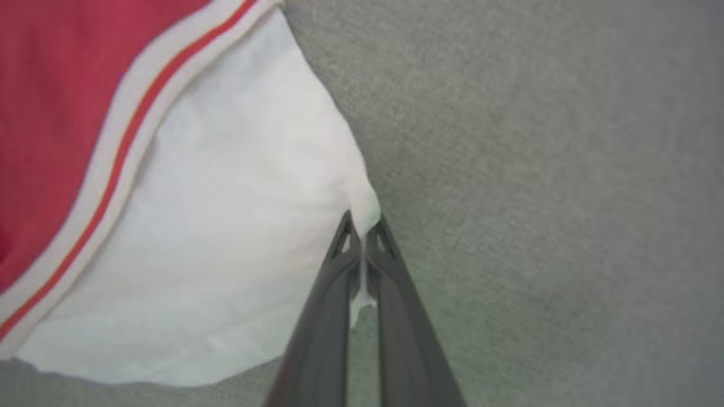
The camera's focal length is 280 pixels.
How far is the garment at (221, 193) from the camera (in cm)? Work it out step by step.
Physical size ≈ 15.2 cm
Edge pixels: (110, 382), (303, 56)
Apparent size = √((303 - 110)² + (382 - 56)²) = 379 px
Distance = focal length · physical size / apparent size = 280 · 15.2 / 379 = 11.2 cm
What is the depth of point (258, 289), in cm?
10.6
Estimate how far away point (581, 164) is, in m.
0.123
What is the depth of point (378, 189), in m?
0.112
